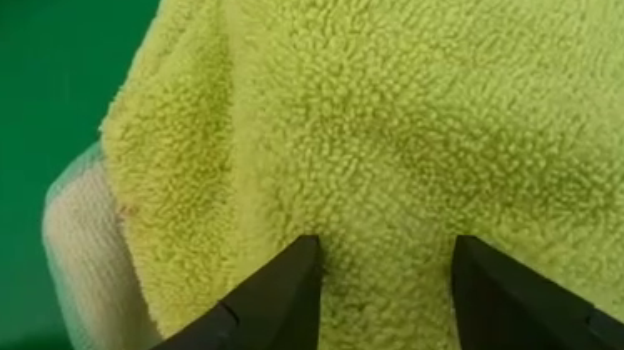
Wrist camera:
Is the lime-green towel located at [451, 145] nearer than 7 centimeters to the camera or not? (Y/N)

N

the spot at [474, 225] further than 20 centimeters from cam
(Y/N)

N

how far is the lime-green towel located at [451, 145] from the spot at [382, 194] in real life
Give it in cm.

1.7

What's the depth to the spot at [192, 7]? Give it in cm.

13.8

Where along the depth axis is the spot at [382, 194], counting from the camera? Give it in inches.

4.3

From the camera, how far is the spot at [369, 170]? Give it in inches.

4.4

